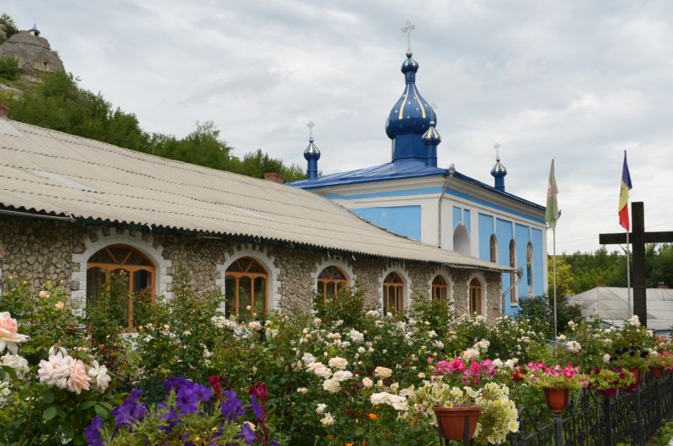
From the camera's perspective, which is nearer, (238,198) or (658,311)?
(238,198)

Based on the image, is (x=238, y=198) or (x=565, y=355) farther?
(x=238, y=198)

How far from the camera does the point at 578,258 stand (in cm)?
7404

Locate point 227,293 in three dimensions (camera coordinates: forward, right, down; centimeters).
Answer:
(1206, -196, 128)

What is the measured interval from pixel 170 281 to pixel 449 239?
15.2 m

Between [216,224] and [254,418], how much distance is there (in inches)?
302

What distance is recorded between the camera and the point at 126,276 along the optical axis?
31.8 ft

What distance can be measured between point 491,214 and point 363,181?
577 centimetres

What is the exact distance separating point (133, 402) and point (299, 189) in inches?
880

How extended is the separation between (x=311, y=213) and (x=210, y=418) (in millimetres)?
18024

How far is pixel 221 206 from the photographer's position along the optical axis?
1477 cm

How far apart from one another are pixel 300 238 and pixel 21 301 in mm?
8268

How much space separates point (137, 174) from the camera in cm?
1475

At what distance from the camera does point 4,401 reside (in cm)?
246

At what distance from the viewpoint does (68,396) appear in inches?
82.9

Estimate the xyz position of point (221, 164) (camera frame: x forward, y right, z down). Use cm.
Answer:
(3946, -678, -340)

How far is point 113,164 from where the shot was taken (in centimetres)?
1471

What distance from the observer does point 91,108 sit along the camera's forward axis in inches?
1490

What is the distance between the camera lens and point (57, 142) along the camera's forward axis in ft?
47.2

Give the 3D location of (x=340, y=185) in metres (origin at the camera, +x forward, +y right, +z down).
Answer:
(26.24, 0.16, -1.46)

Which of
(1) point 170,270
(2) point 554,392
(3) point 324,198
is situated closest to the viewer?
(2) point 554,392

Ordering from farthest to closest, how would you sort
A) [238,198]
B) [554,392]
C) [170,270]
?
[238,198], [170,270], [554,392]

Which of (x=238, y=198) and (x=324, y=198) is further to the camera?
(x=324, y=198)
